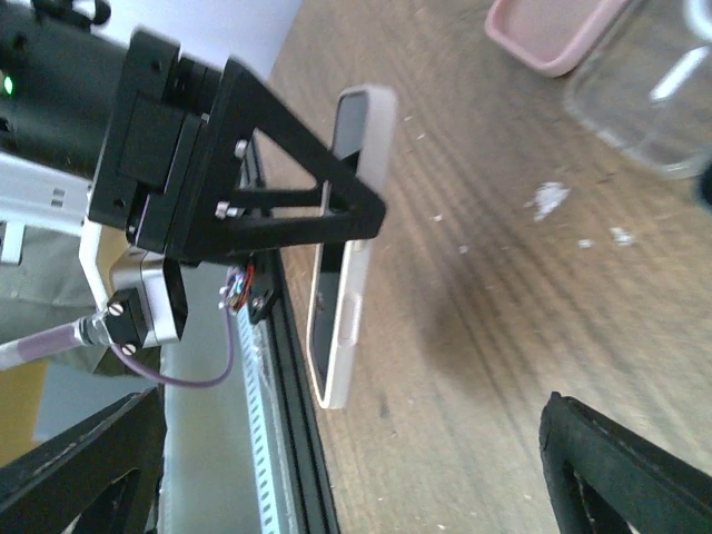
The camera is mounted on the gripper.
Measured sideways from the fingers, the position of the pink case seen at (545,33) is 4.0 inches to the right.
Along the tool axis, the pink case seen at (545,33) sits beyond the tool tip by 7.8 inches.
Aligning the fingers with the pink case seen at (545,33), as seen in the wrist camera, takes a vertical move of 3.4 inches up.
